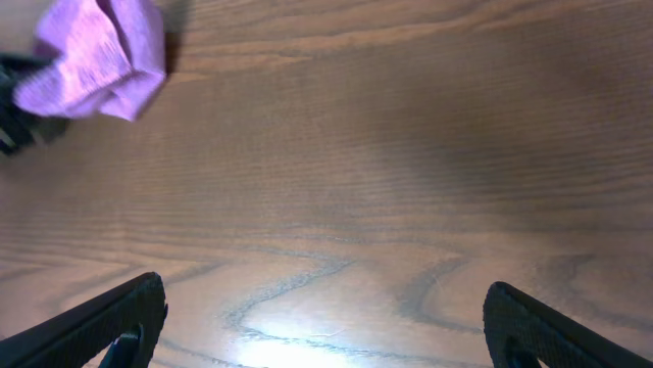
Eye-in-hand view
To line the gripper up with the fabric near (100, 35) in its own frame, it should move 19.5 cm left and 6.9 cm up.
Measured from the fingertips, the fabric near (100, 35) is 31.6 cm away.
